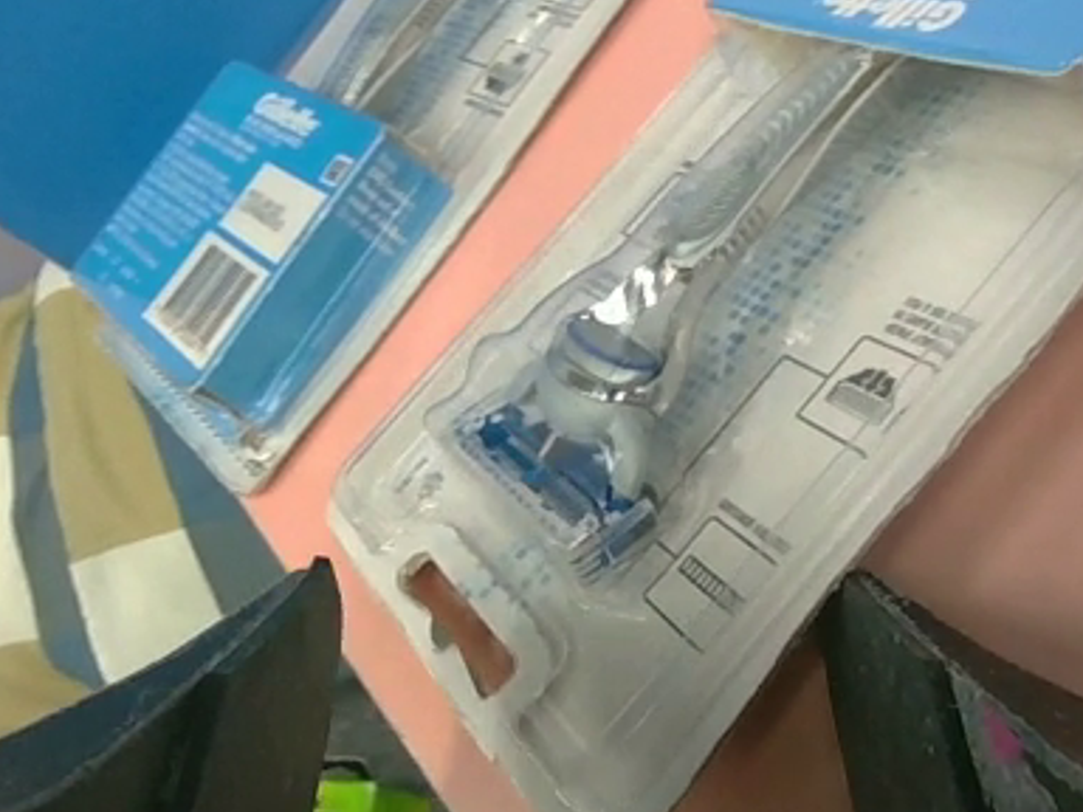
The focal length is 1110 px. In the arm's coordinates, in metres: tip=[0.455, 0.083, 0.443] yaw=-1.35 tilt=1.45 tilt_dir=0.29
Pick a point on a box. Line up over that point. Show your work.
Box: at (277, 212)
Going straight down, the gripper lands at: (621, 622)
Offset right in the picture ≈ -0.076 m
Offset up in the picture ≈ 0.108 m
Picture right, in the arm's axes = (cos(yaw), sin(yaw)) = (cos(-1.35), sin(-1.35)) = (0.219, -0.976)
Picture up, in the arm's axes = (-sin(yaw), cos(yaw)) = (0.976, 0.219)
Move = offset right · picture right + offset up · picture up = -0.076 · (0.219, -0.976) + 0.108 · (0.976, 0.219) = (0.089, 0.098) m
Goal = tip + move = (0.455, 0.083) + (0.089, 0.098) = (0.544, 0.181) m
Distance to move = √(0.089² + 0.098²) = 0.132 m
Already lined up (within 0.02 m)? 0.132 ≥ 0.02, so no
